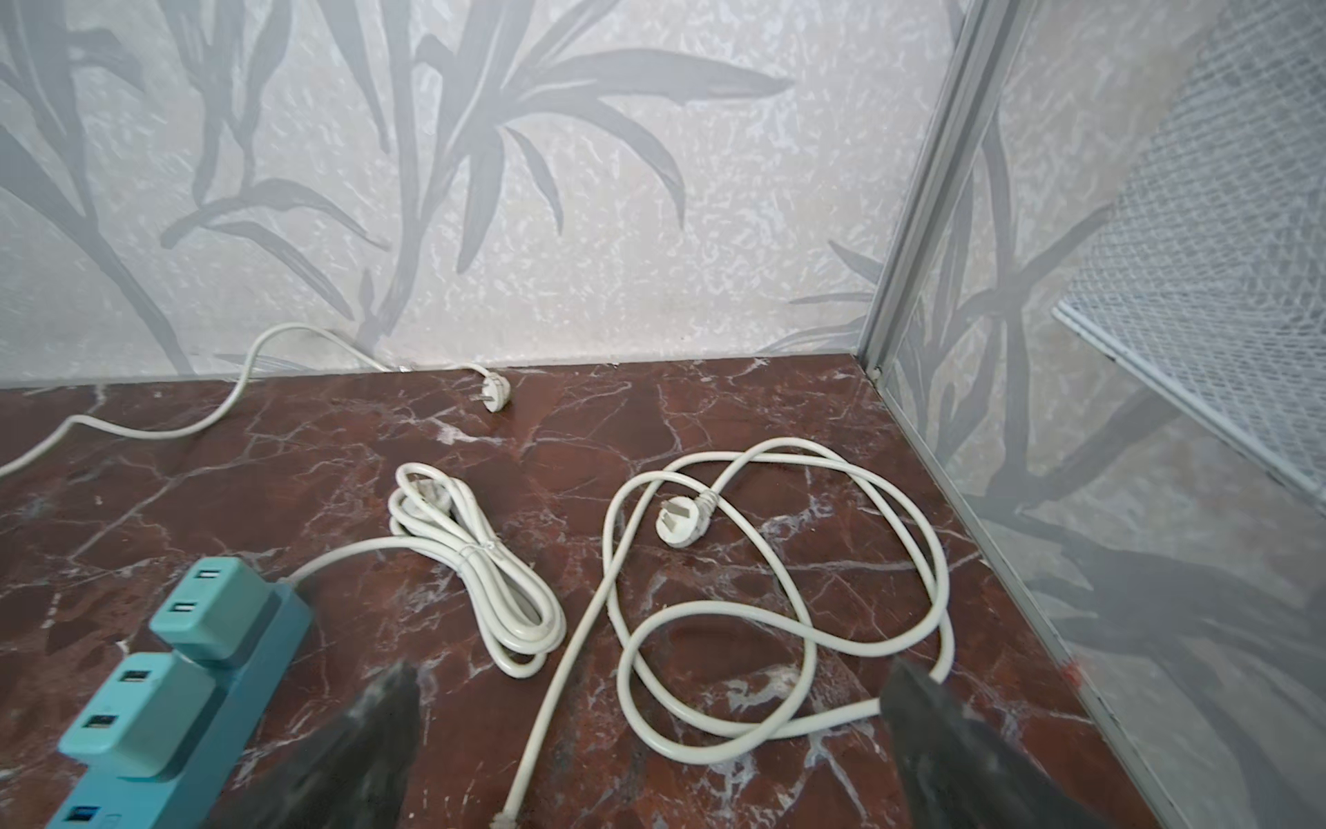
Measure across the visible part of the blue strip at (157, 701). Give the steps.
Physical size ~ 7.6 cm
Opposite edges: (109, 675), (244, 748)
Size in the image = sqrt((244 - 109)**2 + (748 - 675)**2) = 153 px
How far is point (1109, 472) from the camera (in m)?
0.32
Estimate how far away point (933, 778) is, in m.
0.08
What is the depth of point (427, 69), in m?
0.39
